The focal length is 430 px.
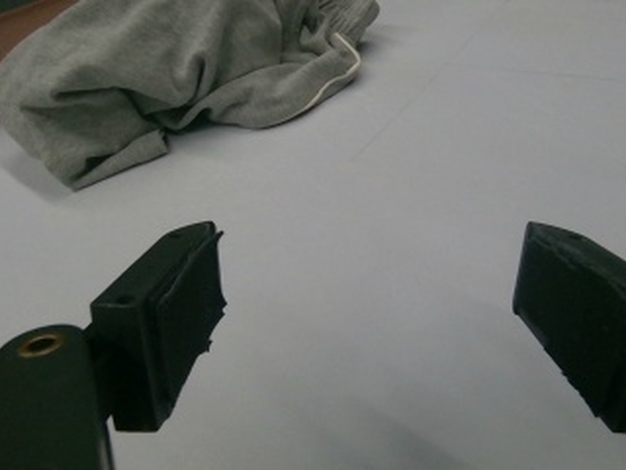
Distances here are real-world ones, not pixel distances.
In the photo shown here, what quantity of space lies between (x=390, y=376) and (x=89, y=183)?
0.755 ft

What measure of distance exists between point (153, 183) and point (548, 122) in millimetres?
235

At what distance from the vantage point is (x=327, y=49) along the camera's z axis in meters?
0.311

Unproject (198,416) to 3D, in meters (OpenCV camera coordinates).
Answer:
(-0.039, 0.062, 0.148)

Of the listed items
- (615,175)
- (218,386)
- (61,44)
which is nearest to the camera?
(218,386)

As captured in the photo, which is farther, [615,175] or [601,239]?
[615,175]

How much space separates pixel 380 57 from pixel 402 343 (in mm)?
263

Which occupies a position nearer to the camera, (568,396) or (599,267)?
(599,267)

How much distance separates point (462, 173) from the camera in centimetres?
21.6

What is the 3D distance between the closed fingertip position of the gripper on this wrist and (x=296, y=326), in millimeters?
66

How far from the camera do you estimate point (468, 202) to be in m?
0.200

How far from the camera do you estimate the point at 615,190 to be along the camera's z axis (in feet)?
0.613

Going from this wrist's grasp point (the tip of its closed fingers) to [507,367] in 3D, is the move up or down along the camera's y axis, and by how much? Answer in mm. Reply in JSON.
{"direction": "down", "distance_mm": 38}

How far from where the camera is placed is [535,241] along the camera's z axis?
90mm

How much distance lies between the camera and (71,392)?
0.183ft

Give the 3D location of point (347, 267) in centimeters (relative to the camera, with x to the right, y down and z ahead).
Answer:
(1.5, 1.4, 18.5)

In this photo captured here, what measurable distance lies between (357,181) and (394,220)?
0.038 meters

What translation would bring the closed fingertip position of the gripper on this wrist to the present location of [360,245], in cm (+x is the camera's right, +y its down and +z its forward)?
(0.7, -0.2, 8.0)

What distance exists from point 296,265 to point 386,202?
0.056m

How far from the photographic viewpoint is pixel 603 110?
23.3 centimetres

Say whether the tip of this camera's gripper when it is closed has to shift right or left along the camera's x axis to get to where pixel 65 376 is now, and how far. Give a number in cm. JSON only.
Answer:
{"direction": "left", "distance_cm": 4.8}

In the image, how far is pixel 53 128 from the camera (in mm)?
264

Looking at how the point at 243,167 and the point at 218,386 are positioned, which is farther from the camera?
the point at 243,167

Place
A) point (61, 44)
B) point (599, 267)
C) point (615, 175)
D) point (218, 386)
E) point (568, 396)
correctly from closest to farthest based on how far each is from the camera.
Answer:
point (599, 267) < point (568, 396) < point (218, 386) < point (615, 175) < point (61, 44)

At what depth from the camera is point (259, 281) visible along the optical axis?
188 millimetres

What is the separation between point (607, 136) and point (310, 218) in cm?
16.3

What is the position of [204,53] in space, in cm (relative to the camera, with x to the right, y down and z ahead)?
(-6.6, -11.0, 26.1)
